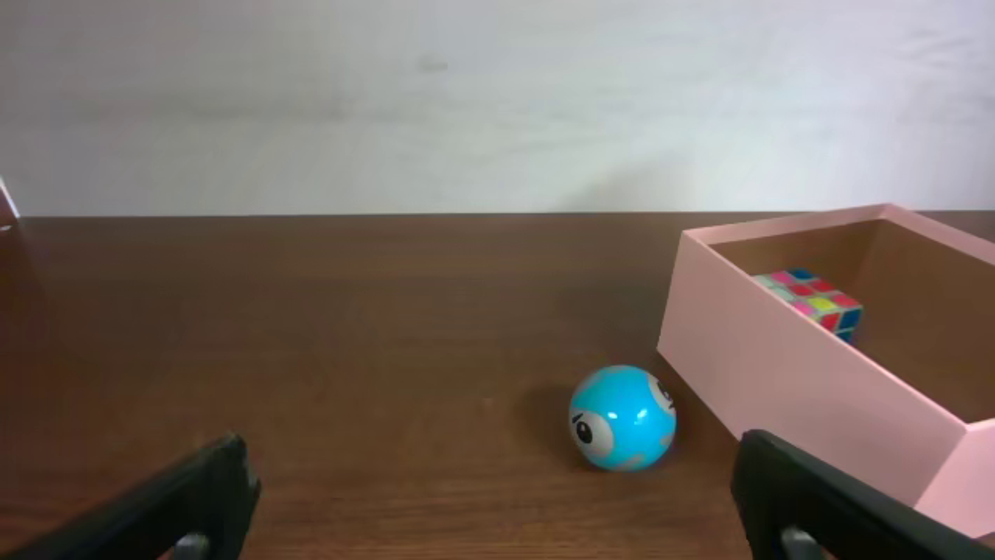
From the jaws, how far left or right is the multicoloured puzzle cube?
Options: 0.221m right | 0.221m left
0.221m right
sideways offset the blue ball vs gripper
Options: 0.066m left | 0.066m right
0.066m right
How far does the arm still need to advance before the fingertips are even with the multicoloured puzzle cube?
Options: 0.242m | 0.385m
0.242m
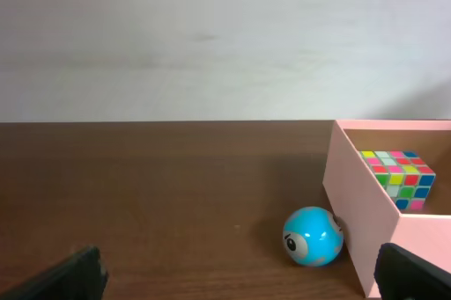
From the jaws, how far left or right is the multicoloured puzzle cube?
Options: 0.197m right | 0.197m left
0.197m right
sideways offset the blue ball vs gripper
Options: 0.067m right | 0.067m left
0.067m right
How far does the arm still need to advance before the fingertips are even with the multicoloured puzzle cube?
Options: 0.056m | 0.464m | 0.229m | 0.113m
0.229m
